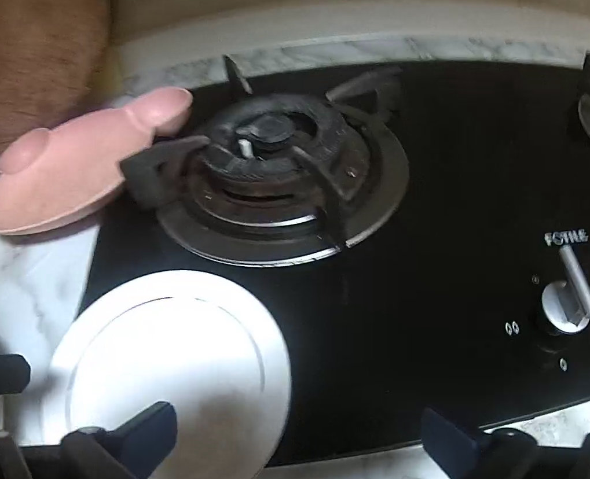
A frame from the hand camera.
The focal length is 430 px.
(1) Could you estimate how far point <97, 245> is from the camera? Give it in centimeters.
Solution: around 32.6 cm
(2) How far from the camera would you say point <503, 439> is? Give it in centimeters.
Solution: around 8.2 cm
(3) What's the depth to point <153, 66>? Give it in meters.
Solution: around 0.533 m
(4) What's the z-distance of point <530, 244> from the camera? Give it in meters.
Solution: around 0.274 m
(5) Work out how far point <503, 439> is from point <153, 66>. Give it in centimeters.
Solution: around 58.3 cm
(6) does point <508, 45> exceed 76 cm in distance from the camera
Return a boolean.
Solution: false
